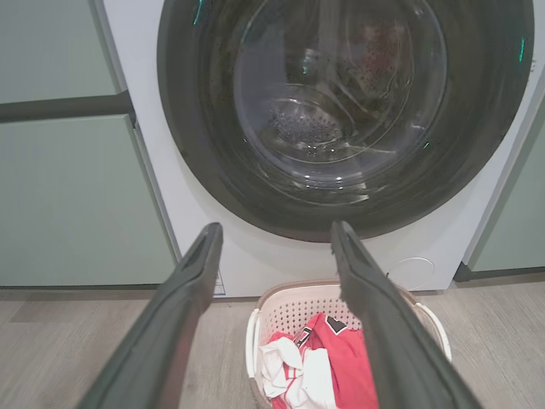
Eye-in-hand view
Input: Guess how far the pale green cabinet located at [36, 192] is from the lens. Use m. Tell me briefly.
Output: 0.516 m.
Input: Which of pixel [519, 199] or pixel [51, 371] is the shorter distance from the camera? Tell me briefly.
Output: Closer: pixel [519, 199]
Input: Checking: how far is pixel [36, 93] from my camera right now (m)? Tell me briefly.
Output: 0.408 m from the camera.
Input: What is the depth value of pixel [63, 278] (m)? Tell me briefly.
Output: Estimated at 0.663 m.
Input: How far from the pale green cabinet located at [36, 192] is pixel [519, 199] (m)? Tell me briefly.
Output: It's about 0.901 m.
